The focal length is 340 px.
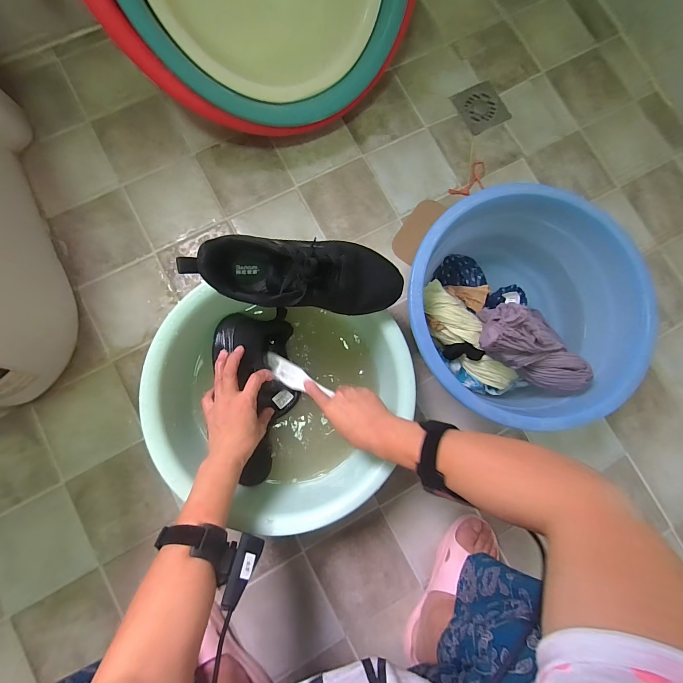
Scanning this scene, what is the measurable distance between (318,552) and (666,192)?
1.007m

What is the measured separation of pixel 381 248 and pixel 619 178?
20.95 inches

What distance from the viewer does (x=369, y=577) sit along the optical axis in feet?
1.908

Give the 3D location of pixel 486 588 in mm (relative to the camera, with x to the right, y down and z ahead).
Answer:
(183, 312, 423)

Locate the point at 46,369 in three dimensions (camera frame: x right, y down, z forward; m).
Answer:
(-0.506, 0.049, 0.575)

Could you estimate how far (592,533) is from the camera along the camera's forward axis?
21.7 cm

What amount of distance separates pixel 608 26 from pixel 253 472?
118.7 cm

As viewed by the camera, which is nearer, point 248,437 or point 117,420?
point 248,437

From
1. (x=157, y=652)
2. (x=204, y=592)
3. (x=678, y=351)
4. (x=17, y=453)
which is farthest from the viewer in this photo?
(x=678, y=351)

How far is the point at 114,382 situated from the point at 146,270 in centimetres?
21.4

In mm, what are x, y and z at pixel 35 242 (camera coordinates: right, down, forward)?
(-507, -164, 555)

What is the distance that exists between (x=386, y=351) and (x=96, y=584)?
62.3 cm

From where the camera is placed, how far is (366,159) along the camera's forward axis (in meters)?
0.689

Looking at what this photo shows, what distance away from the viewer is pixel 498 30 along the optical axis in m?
0.744

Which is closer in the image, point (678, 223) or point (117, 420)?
point (117, 420)

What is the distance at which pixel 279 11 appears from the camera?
0.634 metres

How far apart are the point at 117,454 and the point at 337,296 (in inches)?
19.32

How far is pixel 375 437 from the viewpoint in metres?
0.411

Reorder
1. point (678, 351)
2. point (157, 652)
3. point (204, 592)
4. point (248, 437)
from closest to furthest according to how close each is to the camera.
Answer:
1. point (157, 652)
2. point (204, 592)
3. point (248, 437)
4. point (678, 351)

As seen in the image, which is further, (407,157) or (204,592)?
(407,157)

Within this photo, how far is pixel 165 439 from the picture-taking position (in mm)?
486

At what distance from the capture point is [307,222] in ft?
2.179

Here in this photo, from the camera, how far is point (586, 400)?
0.494 m
